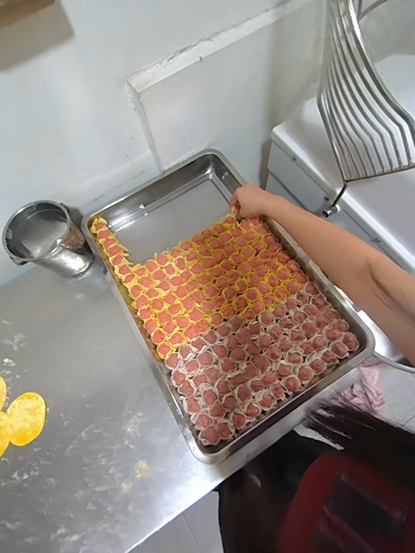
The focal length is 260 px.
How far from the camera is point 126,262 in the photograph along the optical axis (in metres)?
0.59

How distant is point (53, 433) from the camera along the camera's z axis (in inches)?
19.90

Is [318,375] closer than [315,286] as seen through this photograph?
Yes

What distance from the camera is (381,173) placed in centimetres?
42.3

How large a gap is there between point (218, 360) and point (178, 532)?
3.395 feet

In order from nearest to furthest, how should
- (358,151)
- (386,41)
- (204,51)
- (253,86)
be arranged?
(358,151) → (204,51) → (253,86) → (386,41)

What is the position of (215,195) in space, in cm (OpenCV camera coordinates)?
(2.2, -21.1, 67.2)

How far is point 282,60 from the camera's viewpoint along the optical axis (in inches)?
22.94

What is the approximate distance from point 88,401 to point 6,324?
27.0 centimetres

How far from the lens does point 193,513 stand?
1.08m

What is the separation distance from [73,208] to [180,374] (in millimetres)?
465

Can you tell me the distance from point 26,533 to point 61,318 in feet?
1.25

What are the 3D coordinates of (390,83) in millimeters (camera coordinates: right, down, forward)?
(460, -486, 653)

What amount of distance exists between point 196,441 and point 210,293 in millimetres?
273

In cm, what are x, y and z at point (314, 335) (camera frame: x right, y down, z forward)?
(20.9, 11.5, 50.7)

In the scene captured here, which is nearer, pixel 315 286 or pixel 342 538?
pixel 342 538

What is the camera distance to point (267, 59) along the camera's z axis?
0.57 m

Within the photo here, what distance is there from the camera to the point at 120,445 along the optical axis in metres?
0.49

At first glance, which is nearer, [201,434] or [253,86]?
[201,434]

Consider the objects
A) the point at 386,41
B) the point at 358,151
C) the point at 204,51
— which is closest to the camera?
the point at 358,151

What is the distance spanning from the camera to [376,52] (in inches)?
27.98

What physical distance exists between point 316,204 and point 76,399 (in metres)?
0.70

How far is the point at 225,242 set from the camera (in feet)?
1.93
